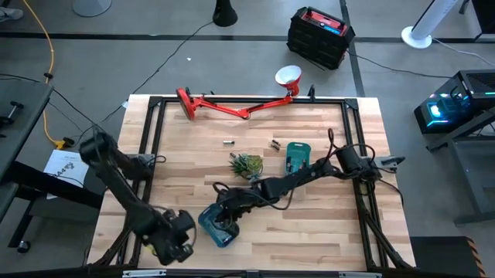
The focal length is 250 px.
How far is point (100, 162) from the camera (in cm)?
63.1
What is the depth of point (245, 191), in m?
0.715
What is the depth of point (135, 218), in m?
0.653
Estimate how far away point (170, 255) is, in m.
0.678
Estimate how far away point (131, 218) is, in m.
0.651
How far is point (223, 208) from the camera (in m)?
0.781
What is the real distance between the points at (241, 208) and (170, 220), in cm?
23.1
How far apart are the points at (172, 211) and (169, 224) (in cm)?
9.1
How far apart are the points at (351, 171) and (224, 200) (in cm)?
39.1
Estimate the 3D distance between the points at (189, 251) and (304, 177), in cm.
42.3
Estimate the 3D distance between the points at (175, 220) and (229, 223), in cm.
17.8
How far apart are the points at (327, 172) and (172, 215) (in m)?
0.533
